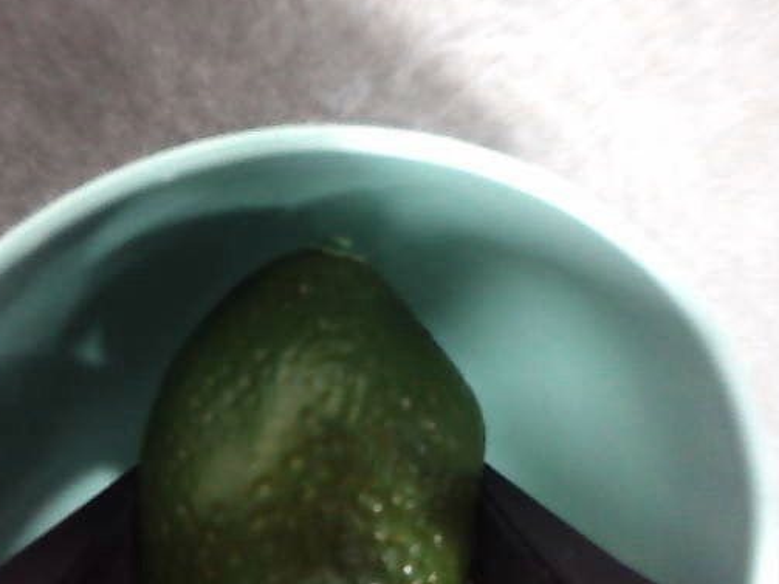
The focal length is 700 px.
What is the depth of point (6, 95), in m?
0.125
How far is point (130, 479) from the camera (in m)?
0.116
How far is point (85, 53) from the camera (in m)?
0.125
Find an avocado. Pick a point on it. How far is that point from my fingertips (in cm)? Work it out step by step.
Where the fingertips would meet: at (314, 480), depth ~ 12.3 cm
Avocado: at (313, 450), depth ~ 8.7 cm
Forward = object depth - fingertip depth = 8.7 - 12.3 = -3.6 cm
Right of the fingertips ~ 0.0 cm
Down from the fingertips ~ -1.2 cm
Distance = sqrt(forward**2 + right**2 + down**2) = sqrt((-3.6)**2 + 0.0**2 + (-1.2)**2) = 3.8 cm
